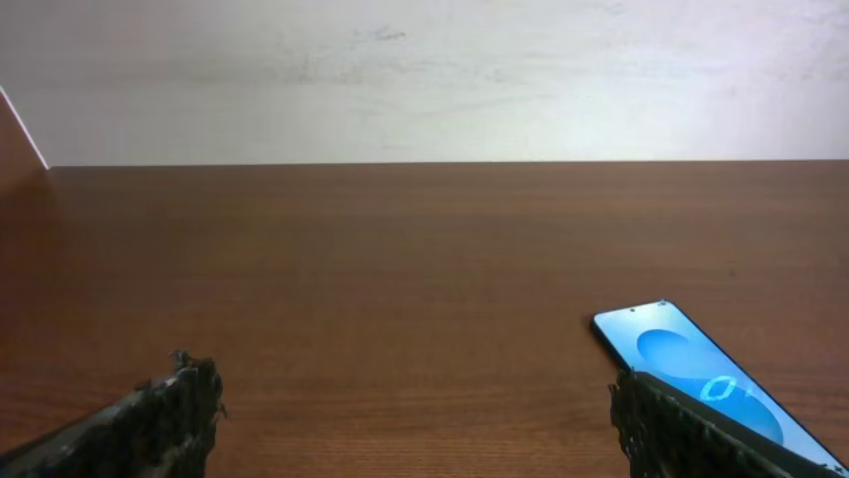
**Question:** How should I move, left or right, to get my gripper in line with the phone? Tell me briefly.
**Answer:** Right, that's it.

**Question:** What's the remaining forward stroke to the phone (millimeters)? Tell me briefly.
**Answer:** About 183 millimetres along the axis.

